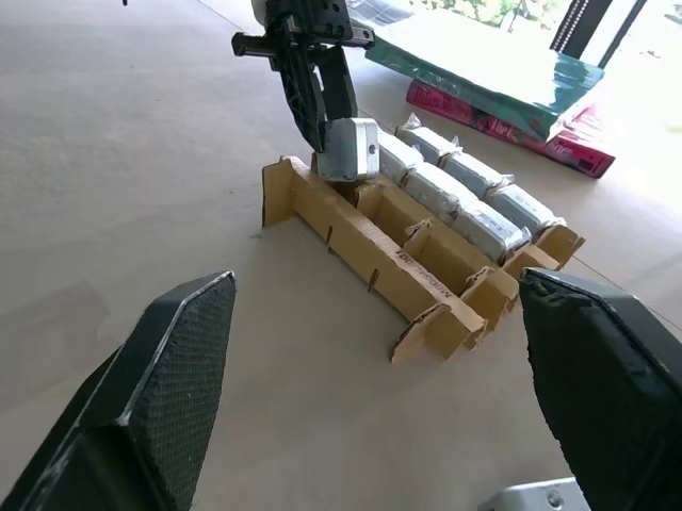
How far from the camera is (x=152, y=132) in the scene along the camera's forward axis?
14.35 inches

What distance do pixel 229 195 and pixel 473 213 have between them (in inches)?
7.14

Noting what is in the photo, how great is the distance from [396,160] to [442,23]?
0.326 m

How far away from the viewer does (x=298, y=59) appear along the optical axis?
260 mm

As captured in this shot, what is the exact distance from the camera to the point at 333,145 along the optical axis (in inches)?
10.98

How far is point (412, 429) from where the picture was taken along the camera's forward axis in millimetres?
226

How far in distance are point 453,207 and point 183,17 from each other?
1.551 ft

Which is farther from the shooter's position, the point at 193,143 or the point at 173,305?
the point at 193,143

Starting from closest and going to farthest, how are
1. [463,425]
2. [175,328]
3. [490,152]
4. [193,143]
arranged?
1. [175,328]
2. [463,425]
3. [193,143]
4. [490,152]

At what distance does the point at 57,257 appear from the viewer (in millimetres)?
258

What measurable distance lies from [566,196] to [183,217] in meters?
0.359

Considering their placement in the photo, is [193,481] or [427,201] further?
[427,201]

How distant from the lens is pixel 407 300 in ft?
0.868

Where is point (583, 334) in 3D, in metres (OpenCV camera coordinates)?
(0.043, 0.014, 0.073)

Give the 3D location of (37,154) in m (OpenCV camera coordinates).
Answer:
(-0.230, -0.077, 0.318)

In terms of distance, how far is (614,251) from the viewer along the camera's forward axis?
1.217 ft

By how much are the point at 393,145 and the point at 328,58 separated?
78 millimetres

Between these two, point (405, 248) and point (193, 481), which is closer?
point (193, 481)

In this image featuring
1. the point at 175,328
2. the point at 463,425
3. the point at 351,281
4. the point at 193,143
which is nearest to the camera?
the point at 175,328

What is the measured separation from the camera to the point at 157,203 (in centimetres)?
30.6

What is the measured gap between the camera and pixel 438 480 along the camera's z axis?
210 mm

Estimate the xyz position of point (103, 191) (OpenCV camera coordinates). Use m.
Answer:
(-0.171, -0.046, 0.305)

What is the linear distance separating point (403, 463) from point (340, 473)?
0.109 ft
